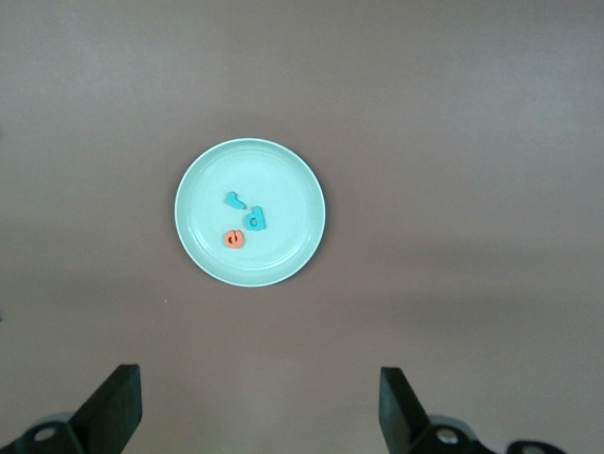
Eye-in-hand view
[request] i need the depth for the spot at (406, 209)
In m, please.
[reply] 0.562
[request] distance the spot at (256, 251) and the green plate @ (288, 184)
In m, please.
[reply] 0.103
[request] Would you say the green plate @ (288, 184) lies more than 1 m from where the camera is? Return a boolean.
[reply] False
